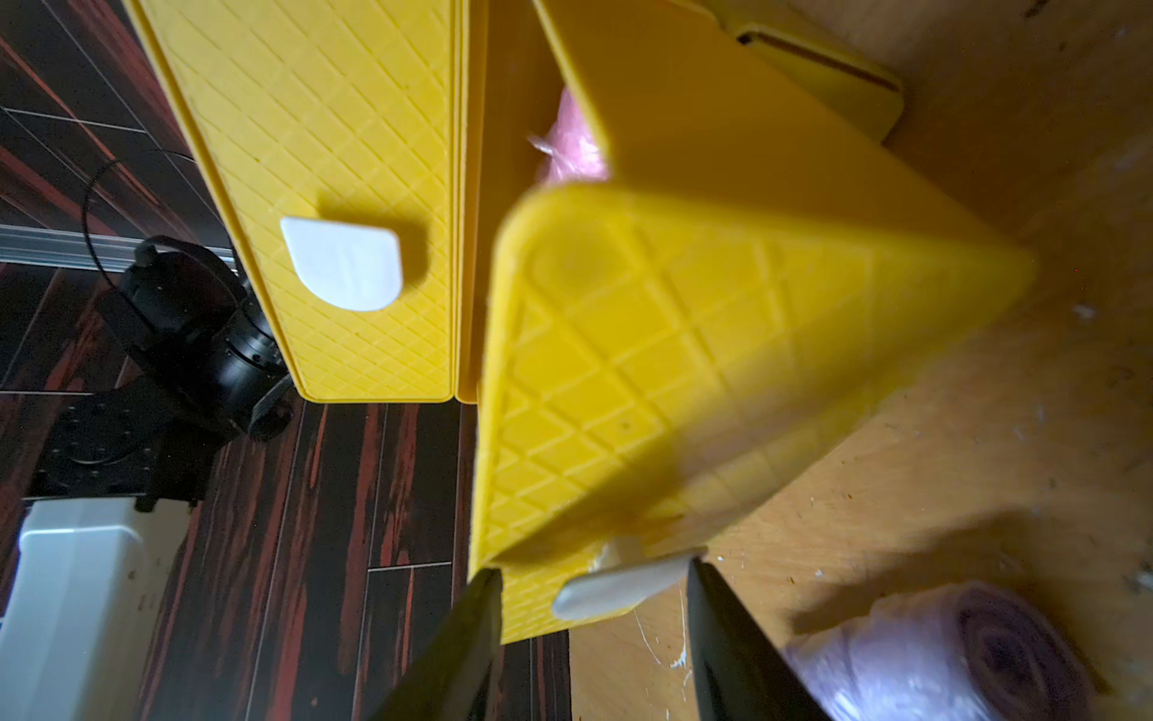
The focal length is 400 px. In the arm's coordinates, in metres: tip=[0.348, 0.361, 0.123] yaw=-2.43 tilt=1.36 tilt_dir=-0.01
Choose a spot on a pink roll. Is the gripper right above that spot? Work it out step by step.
Pink roll: pixel (955, 652)
Where the gripper would land: (944, 559)
Error right in the picture ~ 0.020 m
Error up in the picture ~ -0.013 m
Picture right, in the arm's axes = (cos(yaw), sin(yaw)) = (cos(-2.43), sin(-2.43)) = (-0.757, -0.653)
Picture up, in the arm's axes = (-sin(yaw), cos(yaw)) = (0.653, -0.757)
Move = error right * picture right + error up * picture up = 0.020 * (-0.757, -0.653) + (-0.013) * (0.653, -0.757) = (-0.024, -0.003) m
Target = tip + move = (0.348, 0.361) + (-0.024, -0.003) = (0.324, 0.358) m
Distance to move = sqrt((-0.024)**2 + (-0.003)**2) = 0.024 m
Lined up (within 0.02 m)? 0.024 >= 0.02, so no
